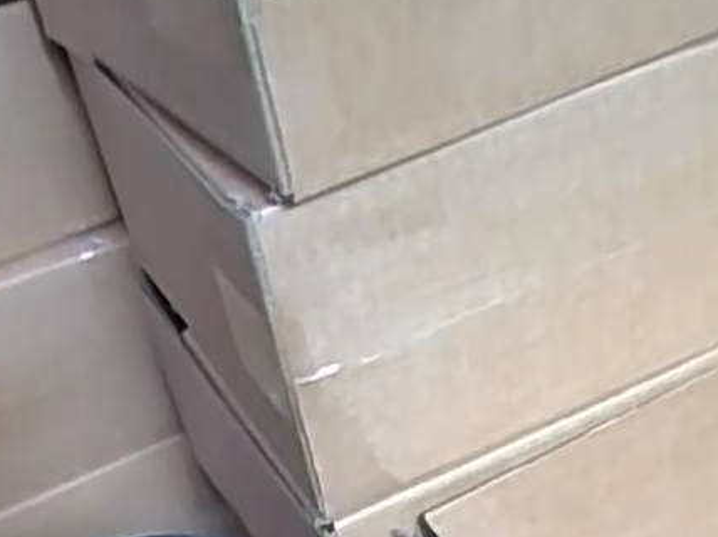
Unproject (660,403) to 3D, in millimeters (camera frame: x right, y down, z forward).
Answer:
(115, 51, 443)

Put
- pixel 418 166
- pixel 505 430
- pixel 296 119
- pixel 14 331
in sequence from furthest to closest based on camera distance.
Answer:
1. pixel 14 331
2. pixel 505 430
3. pixel 418 166
4. pixel 296 119

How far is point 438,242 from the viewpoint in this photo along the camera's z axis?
380mm

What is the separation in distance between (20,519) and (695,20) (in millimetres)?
430

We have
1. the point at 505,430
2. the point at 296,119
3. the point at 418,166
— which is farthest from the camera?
the point at 505,430

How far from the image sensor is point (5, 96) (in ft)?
1.74

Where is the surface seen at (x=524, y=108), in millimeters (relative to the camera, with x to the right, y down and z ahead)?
(52, -50, 369)

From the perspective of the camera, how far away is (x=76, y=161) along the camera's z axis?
56.7 cm

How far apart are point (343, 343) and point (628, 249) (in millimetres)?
110

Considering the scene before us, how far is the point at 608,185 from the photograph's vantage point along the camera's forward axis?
0.40m

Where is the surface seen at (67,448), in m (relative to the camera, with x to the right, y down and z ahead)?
(-0.153, 0.095, 0.625)

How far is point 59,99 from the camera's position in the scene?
0.55 metres

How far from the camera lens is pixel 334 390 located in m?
0.39

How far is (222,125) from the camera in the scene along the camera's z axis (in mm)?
364

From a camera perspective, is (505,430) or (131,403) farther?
(131,403)

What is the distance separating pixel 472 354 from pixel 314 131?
112 mm

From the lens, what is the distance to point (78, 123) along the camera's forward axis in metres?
0.55

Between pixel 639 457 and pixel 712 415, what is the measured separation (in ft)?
0.12

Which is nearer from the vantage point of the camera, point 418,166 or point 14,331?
point 418,166

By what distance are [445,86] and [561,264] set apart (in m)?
0.09

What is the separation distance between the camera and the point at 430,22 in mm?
334

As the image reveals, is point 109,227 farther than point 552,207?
Yes

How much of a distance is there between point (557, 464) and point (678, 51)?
153 mm
